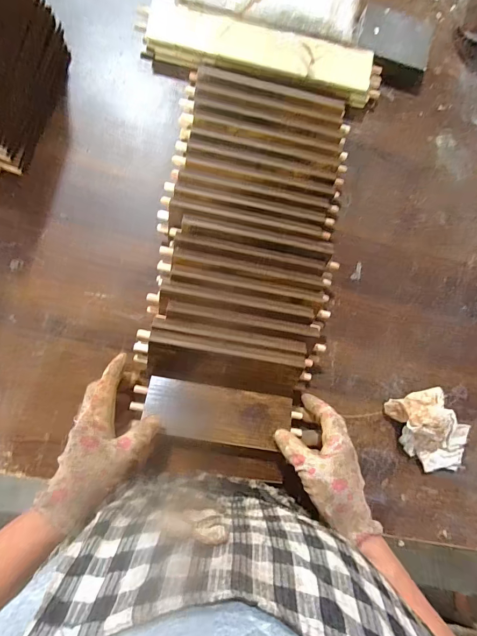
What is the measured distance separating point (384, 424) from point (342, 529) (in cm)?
17.4

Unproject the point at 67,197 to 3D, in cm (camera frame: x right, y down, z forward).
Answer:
(-21.2, -14.8, 41.5)

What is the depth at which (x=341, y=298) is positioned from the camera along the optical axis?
456 mm

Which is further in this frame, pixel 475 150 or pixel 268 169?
pixel 475 150

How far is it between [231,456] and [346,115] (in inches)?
18.77

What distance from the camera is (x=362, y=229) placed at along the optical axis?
46.1cm

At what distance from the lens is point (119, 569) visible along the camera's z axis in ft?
0.627

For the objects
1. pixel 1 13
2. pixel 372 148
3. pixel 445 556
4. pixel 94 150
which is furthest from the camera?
pixel 445 556

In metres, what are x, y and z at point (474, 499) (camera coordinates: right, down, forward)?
(0.321, 0.247, 0.459)

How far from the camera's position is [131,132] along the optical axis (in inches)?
16.90

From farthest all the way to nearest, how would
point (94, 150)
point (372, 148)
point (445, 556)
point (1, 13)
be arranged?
1. point (445, 556)
2. point (372, 148)
3. point (94, 150)
4. point (1, 13)

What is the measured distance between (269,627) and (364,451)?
321mm

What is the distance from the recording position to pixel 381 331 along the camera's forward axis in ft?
1.522

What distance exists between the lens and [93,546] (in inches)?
8.15

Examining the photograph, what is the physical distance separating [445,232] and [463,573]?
1437 millimetres

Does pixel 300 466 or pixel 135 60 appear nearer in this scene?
pixel 300 466

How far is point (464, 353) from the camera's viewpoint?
474 mm

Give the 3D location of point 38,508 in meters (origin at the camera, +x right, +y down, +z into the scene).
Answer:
(-0.169, 0.161, 0.280)

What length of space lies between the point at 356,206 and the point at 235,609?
45.0cm

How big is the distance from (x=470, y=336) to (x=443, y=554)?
4.123 feet

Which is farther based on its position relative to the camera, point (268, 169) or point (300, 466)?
point (268, 169)

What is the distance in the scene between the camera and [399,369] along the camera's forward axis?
462mm

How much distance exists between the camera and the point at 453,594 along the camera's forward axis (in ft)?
4.076
